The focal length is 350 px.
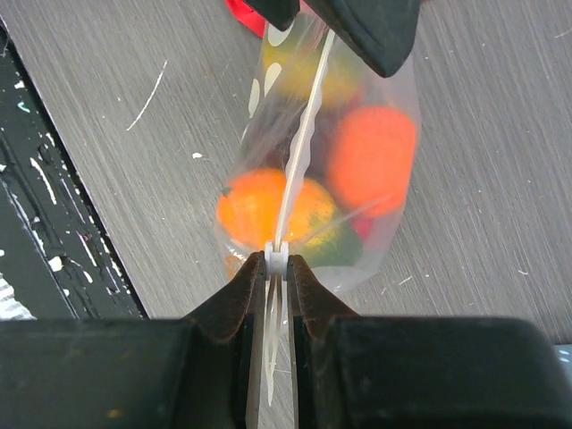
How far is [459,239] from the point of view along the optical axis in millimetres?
382

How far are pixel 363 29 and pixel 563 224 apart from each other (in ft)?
1.375

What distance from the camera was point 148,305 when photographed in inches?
14.31

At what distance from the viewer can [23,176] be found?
34.3 centimetres

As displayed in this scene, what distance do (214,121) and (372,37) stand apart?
0.273 m

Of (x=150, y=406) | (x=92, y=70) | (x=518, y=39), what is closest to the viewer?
(x=150, y=406)

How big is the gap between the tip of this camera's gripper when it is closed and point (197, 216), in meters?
0.227

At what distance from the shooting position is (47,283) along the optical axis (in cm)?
35.2

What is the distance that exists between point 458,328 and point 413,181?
1.194 ft

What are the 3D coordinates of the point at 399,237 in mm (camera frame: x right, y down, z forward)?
(128, 20, 377)

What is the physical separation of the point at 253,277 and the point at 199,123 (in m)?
0.276

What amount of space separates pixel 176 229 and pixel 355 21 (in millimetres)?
300

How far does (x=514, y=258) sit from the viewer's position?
0.389 metres

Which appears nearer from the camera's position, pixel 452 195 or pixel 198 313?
pixel 198 313

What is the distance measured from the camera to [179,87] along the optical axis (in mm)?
346

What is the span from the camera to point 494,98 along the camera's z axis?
370 mm

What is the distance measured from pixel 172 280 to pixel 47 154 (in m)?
0.175

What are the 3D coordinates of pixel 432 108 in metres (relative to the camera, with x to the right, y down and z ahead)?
(0.159, -0.116, 0.367)

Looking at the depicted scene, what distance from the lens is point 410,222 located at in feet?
1.234

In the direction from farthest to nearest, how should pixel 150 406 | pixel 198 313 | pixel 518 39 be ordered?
pixel 518 39, pixel 198 313, pixel 150 406

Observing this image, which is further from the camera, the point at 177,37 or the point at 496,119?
the point at 496,119

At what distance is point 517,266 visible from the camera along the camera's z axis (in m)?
0.390

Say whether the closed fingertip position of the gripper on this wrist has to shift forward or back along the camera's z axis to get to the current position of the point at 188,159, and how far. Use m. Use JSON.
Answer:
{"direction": "forward", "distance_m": 0.204}

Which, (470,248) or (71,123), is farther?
(470,248)

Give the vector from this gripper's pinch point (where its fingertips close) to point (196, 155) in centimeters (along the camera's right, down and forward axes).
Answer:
(-8.4, -8.2, 20.4)

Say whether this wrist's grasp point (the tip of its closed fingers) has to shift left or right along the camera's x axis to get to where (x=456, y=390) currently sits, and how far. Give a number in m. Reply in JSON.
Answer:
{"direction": "right", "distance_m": 0.017}

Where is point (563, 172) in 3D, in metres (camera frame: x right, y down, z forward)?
(0.312, -0.050, 0.384)
